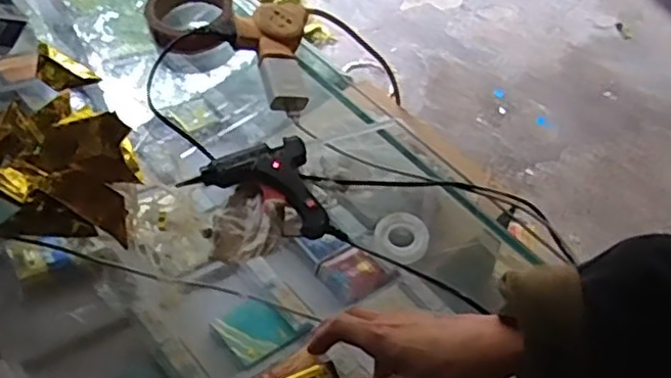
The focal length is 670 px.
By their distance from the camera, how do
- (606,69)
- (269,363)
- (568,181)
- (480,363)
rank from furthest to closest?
1. (606,69)
2. (568,181)
3. (269,363)
4. (480,363)

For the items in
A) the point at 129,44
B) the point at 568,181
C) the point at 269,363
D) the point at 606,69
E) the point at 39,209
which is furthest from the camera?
the point at 606,69

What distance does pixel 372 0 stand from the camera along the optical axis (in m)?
1.943

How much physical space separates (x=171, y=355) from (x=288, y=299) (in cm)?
13.7

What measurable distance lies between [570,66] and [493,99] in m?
0.250

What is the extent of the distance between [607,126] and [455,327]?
141.0 cm

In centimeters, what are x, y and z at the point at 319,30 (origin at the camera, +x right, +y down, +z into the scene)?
(-4.5, -45.4, 190.6)

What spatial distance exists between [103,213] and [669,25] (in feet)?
5.897

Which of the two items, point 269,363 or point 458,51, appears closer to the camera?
point 269,363

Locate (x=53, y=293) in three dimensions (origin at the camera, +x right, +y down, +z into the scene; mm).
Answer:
(-287, 107, 681)

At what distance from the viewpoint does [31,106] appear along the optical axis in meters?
0.899

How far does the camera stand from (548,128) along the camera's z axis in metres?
1.692

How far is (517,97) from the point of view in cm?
174.0

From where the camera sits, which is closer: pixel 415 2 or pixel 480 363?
pixel 480 363

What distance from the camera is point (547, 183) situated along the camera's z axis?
63.45 inches

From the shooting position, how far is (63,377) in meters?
0.621

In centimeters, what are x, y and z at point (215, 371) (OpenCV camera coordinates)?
(-11.7, 17.8, 65.1)

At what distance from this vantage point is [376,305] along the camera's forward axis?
766 mm

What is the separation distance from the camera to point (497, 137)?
167.1cm

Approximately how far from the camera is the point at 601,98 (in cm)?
175.1

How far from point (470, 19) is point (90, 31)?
126.0 cm

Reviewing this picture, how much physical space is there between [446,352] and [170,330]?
12.90 inches
